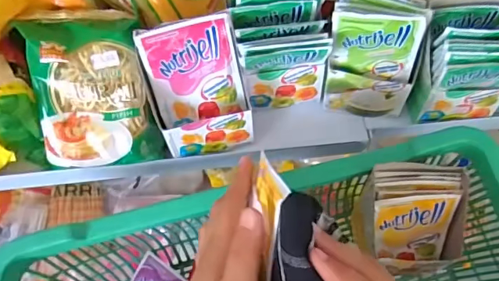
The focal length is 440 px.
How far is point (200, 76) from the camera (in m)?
0.363
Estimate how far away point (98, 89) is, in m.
0.377
